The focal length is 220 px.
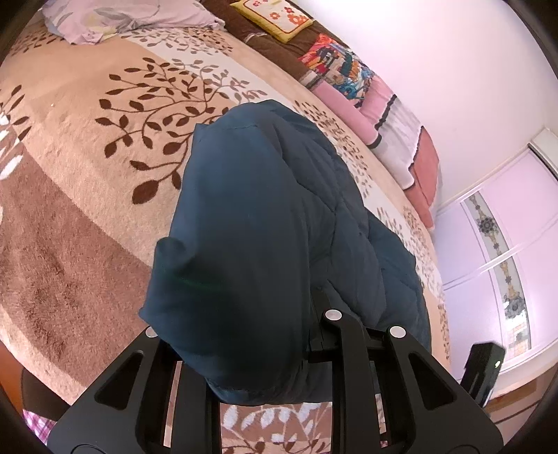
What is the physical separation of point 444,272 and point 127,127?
6.957 ft

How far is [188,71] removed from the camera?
324 millimetres

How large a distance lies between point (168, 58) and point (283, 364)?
0.520 m

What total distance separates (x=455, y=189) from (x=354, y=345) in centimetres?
237.8

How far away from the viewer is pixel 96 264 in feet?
0.427

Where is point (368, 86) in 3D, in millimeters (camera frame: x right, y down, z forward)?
(495, -722, 877)

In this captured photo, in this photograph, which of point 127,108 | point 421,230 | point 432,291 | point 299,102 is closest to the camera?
point 127,108

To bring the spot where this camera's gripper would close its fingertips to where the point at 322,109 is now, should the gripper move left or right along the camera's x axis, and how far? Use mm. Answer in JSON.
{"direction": "right", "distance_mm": 181}

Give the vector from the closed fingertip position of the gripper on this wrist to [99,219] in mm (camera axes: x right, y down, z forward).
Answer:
(-160, -38, 14)

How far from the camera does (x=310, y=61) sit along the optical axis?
754 mm

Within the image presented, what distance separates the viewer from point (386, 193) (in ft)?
2.370

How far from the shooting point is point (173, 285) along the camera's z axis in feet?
0.182

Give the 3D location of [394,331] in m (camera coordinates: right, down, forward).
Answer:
(0.047, 0.042, 0.066)

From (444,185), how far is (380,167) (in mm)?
1360

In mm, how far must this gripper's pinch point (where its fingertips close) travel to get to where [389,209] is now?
672

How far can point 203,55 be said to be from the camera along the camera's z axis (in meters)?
0.396

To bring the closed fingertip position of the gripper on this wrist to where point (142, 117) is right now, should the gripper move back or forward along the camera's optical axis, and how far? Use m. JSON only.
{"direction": "forward", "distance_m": 0.085}

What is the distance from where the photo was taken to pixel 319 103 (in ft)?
2.440

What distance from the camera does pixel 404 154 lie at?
1.049 metres

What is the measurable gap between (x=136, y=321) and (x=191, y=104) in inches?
12.21

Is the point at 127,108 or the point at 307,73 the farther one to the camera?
the point at 307,73

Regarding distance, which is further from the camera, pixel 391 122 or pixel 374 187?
pixel 391 122

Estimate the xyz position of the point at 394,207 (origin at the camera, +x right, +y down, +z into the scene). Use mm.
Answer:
(458, -60, 726)

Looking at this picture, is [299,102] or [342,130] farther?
[342,130]

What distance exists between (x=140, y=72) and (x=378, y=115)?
3.708ft

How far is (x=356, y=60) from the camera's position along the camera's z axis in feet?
2.730

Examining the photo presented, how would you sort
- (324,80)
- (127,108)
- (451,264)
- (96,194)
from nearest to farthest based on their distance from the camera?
(96,194), (127,108), (324,80), (451,264)
